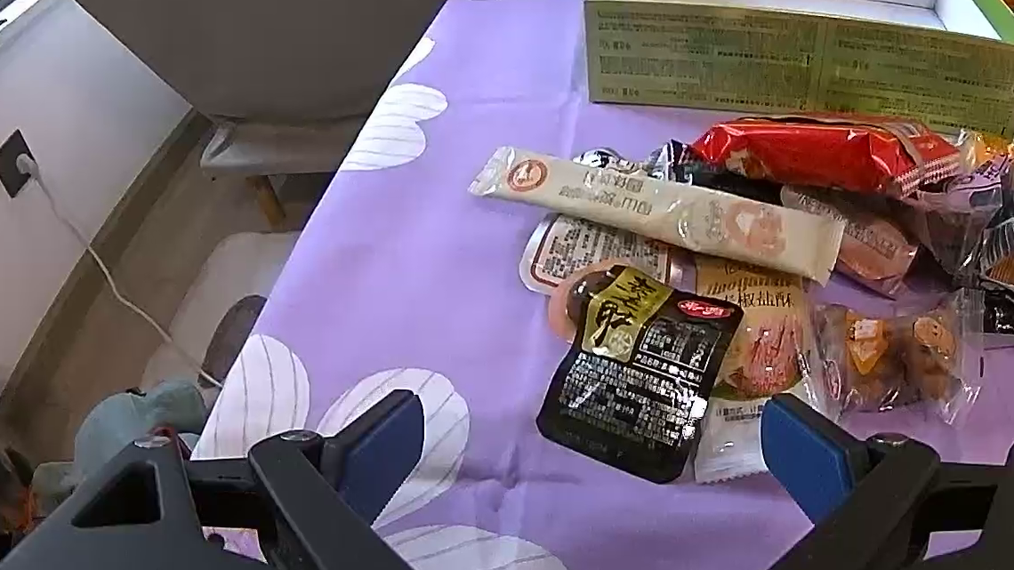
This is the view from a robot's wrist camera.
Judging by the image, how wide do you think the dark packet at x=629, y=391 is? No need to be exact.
5 cm

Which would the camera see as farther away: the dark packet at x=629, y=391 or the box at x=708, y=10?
The box

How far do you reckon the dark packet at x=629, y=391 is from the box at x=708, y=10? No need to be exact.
22 cm

